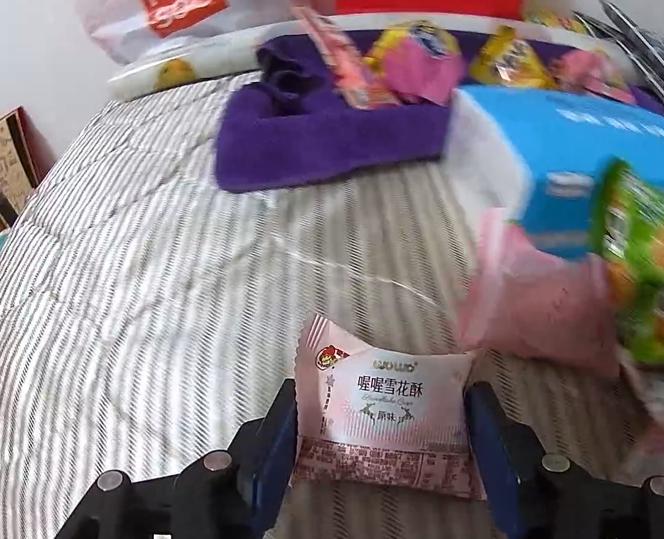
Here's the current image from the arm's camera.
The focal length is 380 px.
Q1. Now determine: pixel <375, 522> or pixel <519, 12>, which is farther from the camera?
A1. pixel <519, 12>

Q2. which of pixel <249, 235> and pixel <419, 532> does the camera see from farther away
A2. pixel <249, 235>

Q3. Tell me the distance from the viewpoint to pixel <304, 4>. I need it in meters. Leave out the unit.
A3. 0.367

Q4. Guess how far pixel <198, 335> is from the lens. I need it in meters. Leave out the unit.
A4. 0.151

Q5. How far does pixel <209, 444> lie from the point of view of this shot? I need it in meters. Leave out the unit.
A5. 0.120

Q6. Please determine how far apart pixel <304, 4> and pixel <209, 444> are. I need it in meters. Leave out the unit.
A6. 0.449

